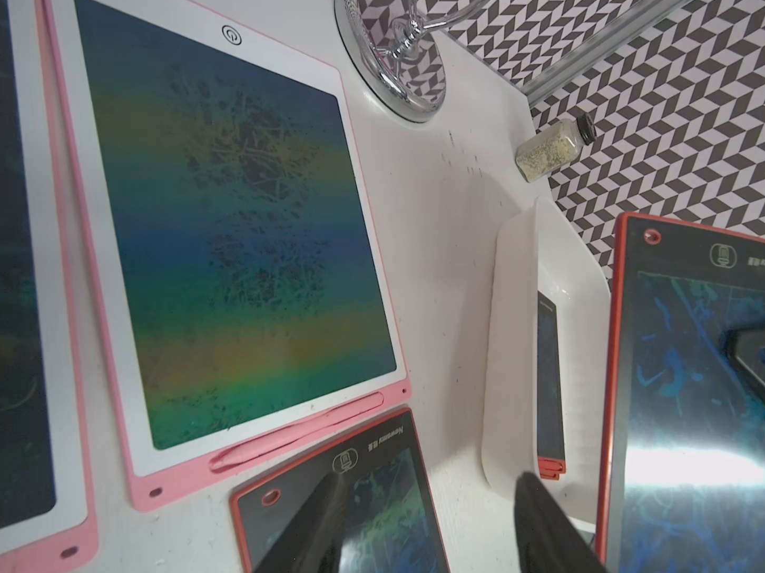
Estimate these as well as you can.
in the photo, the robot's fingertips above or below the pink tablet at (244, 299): below
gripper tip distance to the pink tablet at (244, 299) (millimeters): 171
